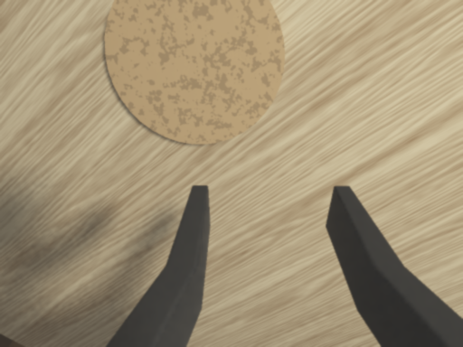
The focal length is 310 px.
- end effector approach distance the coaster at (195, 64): 9.6 centimeters.
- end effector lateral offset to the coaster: 3.0 centimeters left.
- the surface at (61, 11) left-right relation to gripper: Left.
